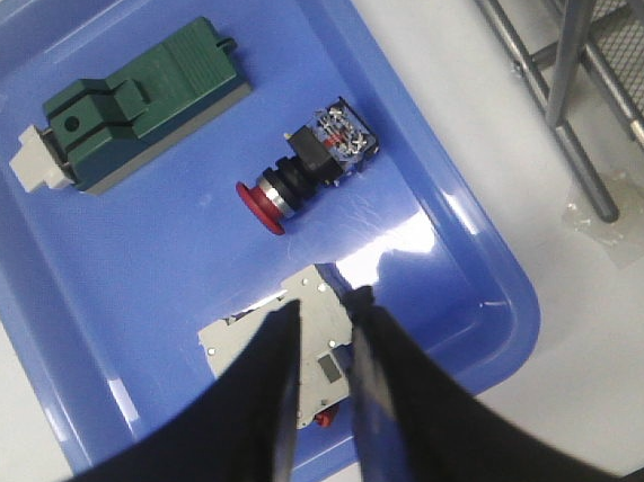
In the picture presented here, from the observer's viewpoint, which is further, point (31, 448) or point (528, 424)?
point (31, 448)

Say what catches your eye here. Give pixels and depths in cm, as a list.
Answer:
- green block (131, 107): 30.2 cm
- button (305, 169): 29.3 cm
- blue tray (131, 265): 33.4 cm

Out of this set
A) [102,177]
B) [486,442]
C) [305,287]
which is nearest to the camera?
[486,442]

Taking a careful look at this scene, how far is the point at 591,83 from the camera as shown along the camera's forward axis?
29.7 centimetres

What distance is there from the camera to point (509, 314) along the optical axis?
0.277 metres

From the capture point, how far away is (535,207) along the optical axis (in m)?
0.298

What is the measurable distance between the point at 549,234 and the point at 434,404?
0.243 meters

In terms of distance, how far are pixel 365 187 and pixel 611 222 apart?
0.130 metres

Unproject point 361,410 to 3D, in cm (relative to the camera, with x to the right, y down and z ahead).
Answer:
(0.8, 3.2, 10.8)

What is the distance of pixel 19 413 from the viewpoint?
1.141ft

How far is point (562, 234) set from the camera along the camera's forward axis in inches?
11.63

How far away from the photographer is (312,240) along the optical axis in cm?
31.7

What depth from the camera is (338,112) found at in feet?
0.951

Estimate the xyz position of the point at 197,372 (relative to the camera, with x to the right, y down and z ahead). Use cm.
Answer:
(-7.2, 7.6, 32.4)

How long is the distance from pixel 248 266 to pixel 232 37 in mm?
138

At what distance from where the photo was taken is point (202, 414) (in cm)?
7.7

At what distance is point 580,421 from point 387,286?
0.119m
